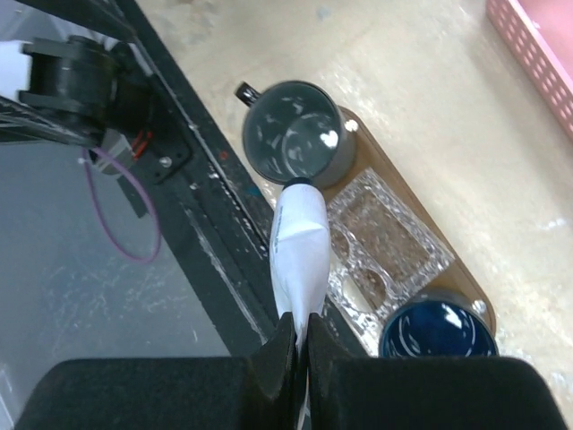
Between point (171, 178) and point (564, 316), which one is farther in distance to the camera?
point (171, 178)

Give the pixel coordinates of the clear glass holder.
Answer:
[387, 255]

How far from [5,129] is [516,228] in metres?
0.41

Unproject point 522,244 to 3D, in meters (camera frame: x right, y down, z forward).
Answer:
(0.231, 0.029, 0.365)

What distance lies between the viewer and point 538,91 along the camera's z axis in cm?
36.1

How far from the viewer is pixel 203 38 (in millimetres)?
502

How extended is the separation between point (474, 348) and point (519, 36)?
268 mm

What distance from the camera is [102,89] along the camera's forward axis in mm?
414

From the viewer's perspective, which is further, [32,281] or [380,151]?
[32,281]

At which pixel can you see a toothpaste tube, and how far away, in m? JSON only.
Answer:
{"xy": [300, 238], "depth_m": 0.173}

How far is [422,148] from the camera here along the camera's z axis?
1.318ft

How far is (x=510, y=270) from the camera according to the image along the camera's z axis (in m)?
0.37

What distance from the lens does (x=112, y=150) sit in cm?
53.0

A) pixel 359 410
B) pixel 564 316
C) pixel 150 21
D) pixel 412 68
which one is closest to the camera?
pixel 359 410

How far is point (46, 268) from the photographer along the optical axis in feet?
1.93

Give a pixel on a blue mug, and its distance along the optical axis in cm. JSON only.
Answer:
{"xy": [438, 332], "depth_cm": 30.2}

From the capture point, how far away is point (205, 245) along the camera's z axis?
49.0 cm

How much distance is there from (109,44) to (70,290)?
34.7 centimetres

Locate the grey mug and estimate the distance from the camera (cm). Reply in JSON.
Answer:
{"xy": [298, 133], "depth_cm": 35.7}

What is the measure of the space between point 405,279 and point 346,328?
151 mm

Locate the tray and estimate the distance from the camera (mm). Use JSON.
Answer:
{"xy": [371, 147], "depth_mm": 396}

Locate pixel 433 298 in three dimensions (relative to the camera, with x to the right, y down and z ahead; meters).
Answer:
(0.116, 0.066, 0.297)
